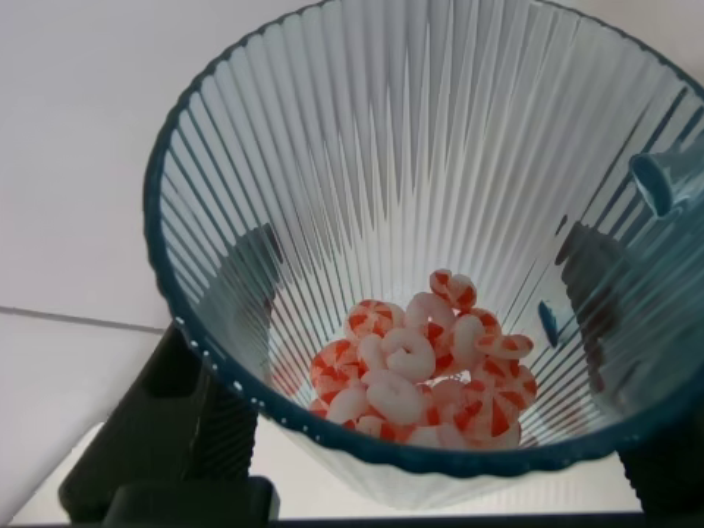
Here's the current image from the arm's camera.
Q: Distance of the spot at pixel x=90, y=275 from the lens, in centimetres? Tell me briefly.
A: 36.0 cm or so.
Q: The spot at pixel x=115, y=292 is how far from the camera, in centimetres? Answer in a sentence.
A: Its depth is about 38.1 cm.
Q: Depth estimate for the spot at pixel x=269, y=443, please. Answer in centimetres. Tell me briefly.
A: Estimated at 35.7 cm.
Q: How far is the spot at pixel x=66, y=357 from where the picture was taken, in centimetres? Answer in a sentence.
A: It's 41.0 cm away.
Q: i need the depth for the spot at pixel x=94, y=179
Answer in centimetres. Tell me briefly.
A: Roughly 31.5 cm from the viewpoint.
